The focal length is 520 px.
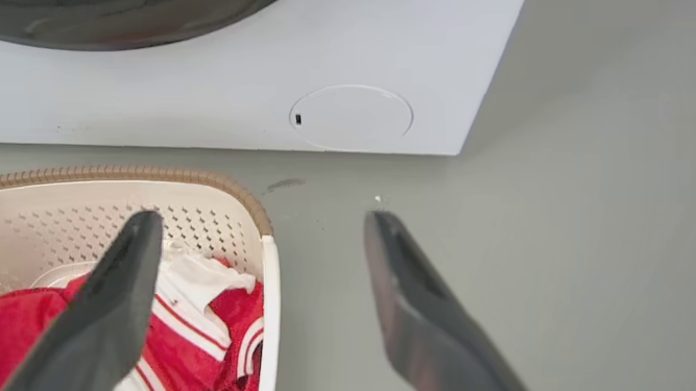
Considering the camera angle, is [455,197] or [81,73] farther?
[455,197]

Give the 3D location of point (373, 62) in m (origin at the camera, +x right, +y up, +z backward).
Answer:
(0.019, 0.110, -0.432)

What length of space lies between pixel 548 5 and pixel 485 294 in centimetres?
39.9

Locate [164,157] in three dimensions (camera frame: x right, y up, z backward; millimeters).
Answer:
(-212, 44, -572)

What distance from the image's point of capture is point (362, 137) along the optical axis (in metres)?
0.535

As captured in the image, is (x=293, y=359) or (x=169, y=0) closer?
(x=169, y=0)

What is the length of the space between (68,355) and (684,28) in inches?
30.81

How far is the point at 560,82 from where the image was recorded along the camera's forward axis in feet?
2.103

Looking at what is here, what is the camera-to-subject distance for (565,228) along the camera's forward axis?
21.77 inches

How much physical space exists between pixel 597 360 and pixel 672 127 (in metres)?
0.277

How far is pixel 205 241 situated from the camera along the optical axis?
48.1cm

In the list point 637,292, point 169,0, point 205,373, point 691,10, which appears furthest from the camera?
point 691,10

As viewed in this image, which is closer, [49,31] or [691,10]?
[49,31]

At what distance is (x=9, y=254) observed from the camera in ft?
1.475

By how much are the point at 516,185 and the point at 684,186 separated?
6.38 inches

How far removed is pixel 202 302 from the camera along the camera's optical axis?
1.349ft

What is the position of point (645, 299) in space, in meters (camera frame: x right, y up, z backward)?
(0.268, -0.095, -0.520)

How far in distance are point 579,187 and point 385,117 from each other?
0.728 ft

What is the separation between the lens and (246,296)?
0.445 m

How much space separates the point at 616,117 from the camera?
2.027 feet

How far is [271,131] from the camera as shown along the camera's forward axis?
0.526m

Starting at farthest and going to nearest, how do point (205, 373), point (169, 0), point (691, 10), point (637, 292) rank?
point (691, 10) → point (637, 292) → point (205, 373) → point (169, 0)

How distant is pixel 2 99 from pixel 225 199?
0.283 meters
